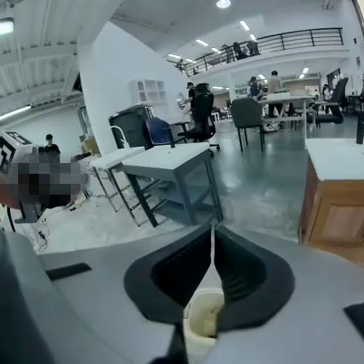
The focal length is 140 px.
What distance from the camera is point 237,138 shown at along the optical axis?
104.95 inches

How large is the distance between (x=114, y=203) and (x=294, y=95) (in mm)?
3076

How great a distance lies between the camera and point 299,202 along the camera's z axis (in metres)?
0.757

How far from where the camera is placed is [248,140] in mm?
2357

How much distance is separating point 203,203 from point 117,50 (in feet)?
12.639

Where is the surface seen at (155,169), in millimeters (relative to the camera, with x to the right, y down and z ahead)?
(-172, -76, 896)

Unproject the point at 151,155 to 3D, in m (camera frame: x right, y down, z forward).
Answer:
(-0.263, -0.223, 1.177)

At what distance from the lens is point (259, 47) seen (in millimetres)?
3356

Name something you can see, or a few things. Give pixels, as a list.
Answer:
- bin (203, 315)

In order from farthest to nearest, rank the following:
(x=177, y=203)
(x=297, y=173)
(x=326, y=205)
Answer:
(x=177, y=203) > (x=297, y=173) > (x=326, y=205)

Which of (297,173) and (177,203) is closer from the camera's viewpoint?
(297,173)

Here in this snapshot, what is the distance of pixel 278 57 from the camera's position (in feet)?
9.893

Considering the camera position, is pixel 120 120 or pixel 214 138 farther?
pixel 214 138

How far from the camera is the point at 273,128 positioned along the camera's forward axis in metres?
2.413

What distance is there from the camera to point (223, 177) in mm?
1415

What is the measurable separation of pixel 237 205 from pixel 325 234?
2.426ft

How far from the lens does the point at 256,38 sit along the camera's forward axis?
310.9cm

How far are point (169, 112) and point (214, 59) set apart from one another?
12.557ft
